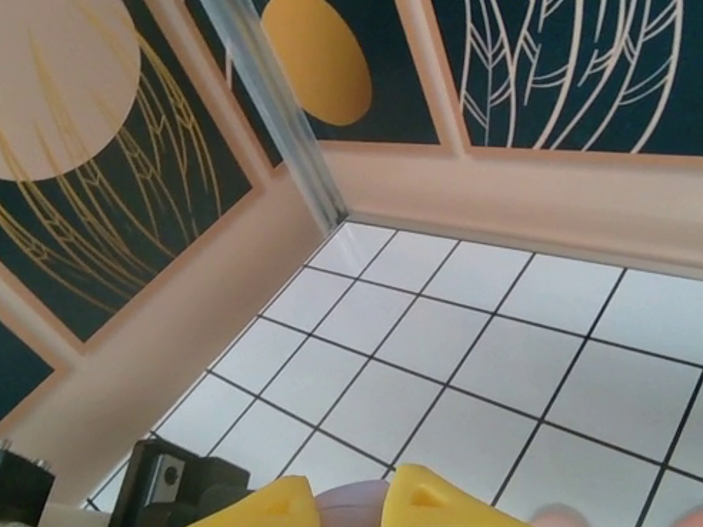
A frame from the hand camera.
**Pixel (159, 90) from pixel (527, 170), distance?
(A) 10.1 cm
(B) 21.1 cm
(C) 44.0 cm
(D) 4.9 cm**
C

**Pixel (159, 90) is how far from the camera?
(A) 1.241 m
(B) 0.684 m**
B

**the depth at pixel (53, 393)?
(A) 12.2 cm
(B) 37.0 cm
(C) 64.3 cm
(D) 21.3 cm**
C

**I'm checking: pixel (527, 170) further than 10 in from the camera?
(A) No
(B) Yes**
B

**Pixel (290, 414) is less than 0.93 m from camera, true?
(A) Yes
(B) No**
A

